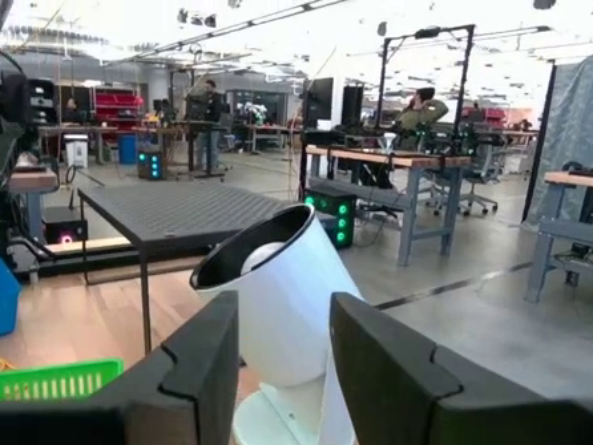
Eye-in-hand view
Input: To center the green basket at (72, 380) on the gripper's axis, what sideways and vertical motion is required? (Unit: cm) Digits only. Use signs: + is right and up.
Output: (-15.9, -18.5)
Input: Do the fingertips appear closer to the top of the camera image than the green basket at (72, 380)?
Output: yes
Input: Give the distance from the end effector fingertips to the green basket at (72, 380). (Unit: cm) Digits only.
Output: 31.5
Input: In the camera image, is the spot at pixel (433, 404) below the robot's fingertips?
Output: yes
